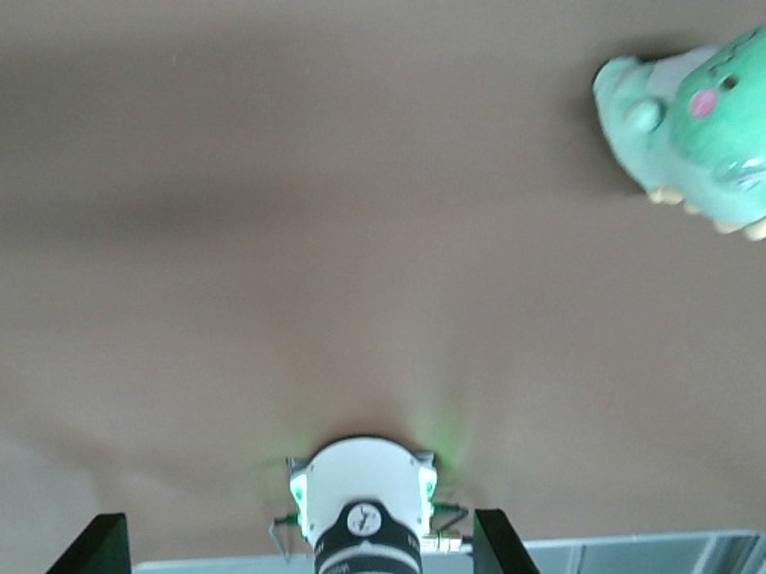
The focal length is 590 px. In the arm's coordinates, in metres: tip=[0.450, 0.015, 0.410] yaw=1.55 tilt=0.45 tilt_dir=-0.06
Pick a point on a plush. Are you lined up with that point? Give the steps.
Plush: pixel (710, 126)
Spot straight below the gripper: (330, 127)
Error right in the image ≈ 0.242 m
Error up in the image ≈ 0.040 m
Image right, in the arm's axes = (cos(yaw), sin(yaw)) = (cos(1.55), sin(1.55)) = (0.021, 1.000)
Image up, in the arm's axes = (-sin(yaw), cos(yaw)) = (-1.000, 0.021)
Move = error right × image right + error up × image up = 0.242 × (0.021, 1.000) + 0.040 × (-1.000, 0.021) = (-0.035, 0.243) m
Goal = tip + move = (0.450, 0.015) + (-0.035, 0.243) = (0.415, 0.258) m
Length of the move = √((-0.035)² + 0.243²) = 0.246 m
Lined up (within 0.02 m)? 0.246 ≥ 0.02, so no
